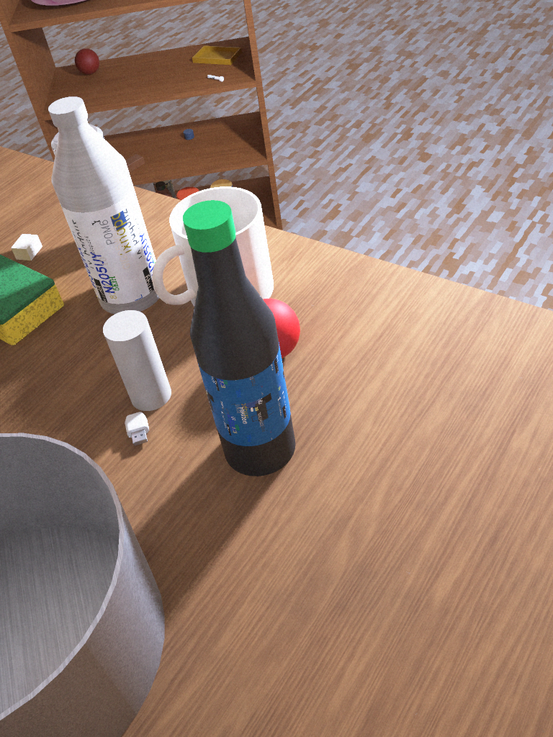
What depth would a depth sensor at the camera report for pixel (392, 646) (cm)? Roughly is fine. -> 48
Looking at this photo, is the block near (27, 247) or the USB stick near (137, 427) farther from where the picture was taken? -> block
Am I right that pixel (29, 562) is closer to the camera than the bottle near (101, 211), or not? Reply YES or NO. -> YES
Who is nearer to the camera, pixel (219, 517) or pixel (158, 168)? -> pixel (219, 517)
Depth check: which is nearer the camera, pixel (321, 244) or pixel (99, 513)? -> pixel (99, 513)
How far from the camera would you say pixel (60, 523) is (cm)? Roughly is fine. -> 57
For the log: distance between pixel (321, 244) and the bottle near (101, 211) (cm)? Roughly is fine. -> 24
